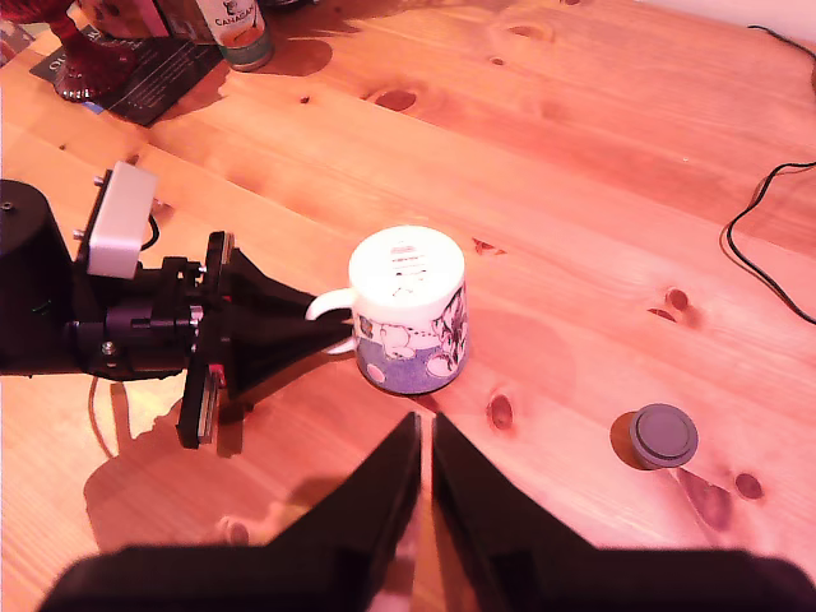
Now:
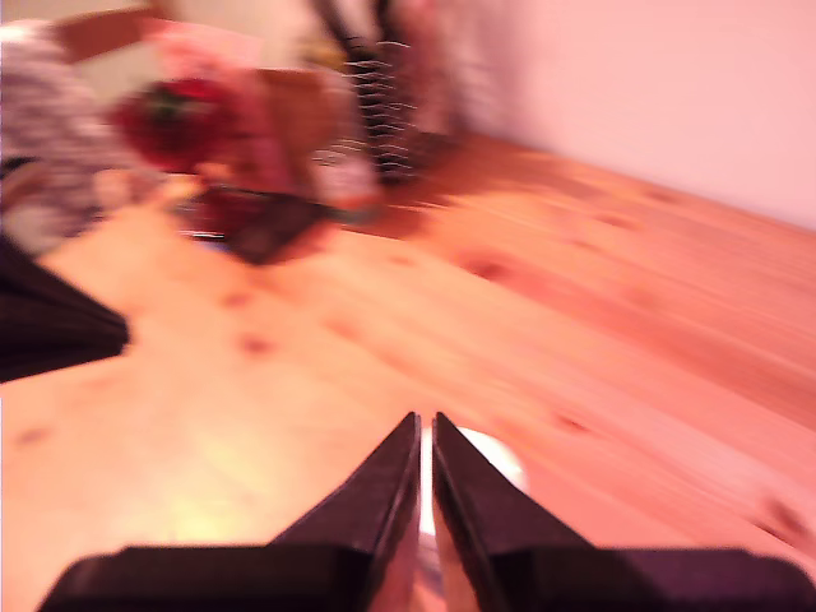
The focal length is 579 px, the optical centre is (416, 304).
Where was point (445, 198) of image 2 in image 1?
[346, 23]
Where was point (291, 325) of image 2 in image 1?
[192, 183]
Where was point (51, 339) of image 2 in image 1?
moved
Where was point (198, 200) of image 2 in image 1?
[68, 56]
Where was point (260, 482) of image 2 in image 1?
hidden
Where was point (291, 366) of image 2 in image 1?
[198, 225]
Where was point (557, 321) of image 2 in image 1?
[469, 146]
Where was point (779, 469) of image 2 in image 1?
[680, 262]
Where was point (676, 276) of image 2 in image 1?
[588, 84]
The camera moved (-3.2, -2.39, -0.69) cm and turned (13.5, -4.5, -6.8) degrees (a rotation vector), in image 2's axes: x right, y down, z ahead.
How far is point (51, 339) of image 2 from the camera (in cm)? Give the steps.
Same point in image 1: it moved, so can't triangulate
Depth ≈ 18.8 cm
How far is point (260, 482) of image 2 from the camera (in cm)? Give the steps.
Same point in image 1: hidden, so can't triangulate
Depth ≈ 44.5 cm
